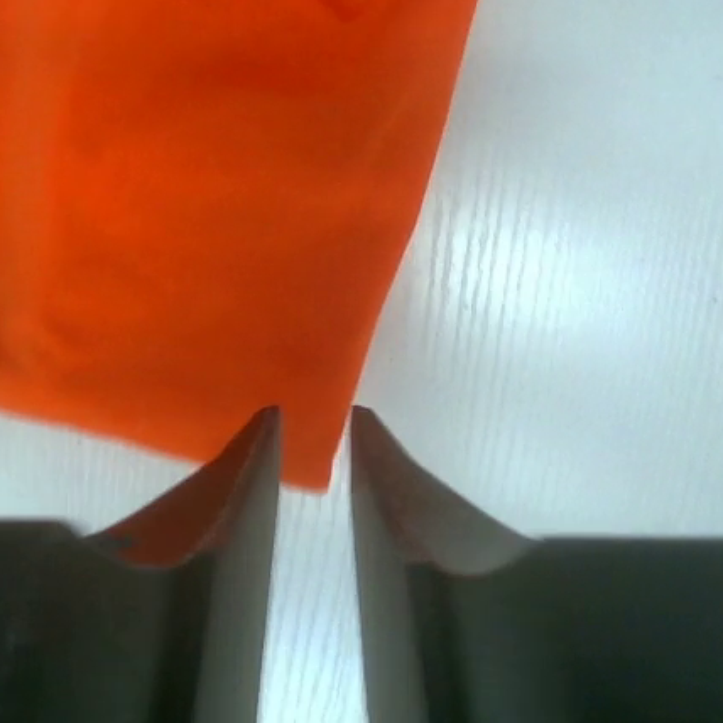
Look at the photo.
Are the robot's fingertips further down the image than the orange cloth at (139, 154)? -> yes
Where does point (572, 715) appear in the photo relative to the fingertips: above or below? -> below
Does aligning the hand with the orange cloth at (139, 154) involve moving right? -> no
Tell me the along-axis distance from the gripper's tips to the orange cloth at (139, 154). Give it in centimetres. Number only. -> 10.0
